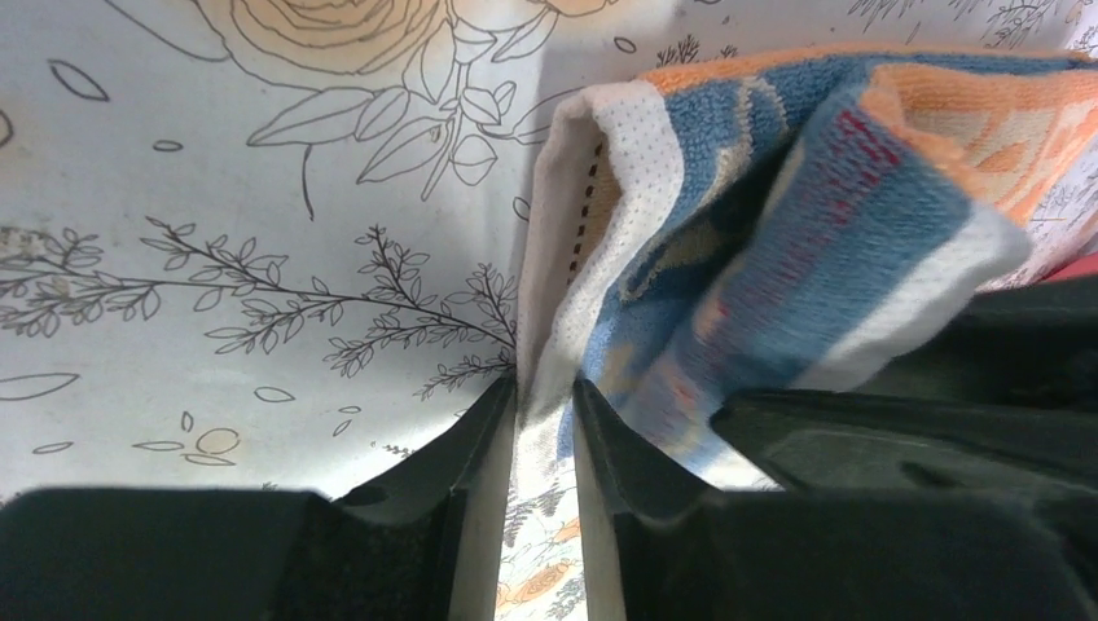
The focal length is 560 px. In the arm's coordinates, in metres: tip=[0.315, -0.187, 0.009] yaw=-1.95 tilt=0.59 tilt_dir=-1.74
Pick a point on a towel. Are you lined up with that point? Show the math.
Towel: at (787, 194)
Where the gripper would land: (541, 388)
Gap right in the picture ~ 0.041 m
Gap up in the picture ~ 0.059 m
Picture right, in the arm's axes = (cos(yaw), sin(yaw)) = (cos(-1.95), sin(-1.95)) = (-0.370, -0.929)
Picture up, in the arm's axes = (-sin(yaw), cos(yaw)) = (0.929, -0.370)
Move = gap right * picture right + gap up * picture up = 0.041 * (-0.370, -0.929) + 0.059 * (0.929, -0.370) = (0.040, -0.060) m
Target = tip + move = (0.315, -0.187) + (0.040, -0.060) = (0.355, -0.247) m
Distance to move = sqrt(0.040**2 + (-0.060)**2) = 0.072 m
Lined up (within 0.02 m)? 0.072 >= 0.02, so no
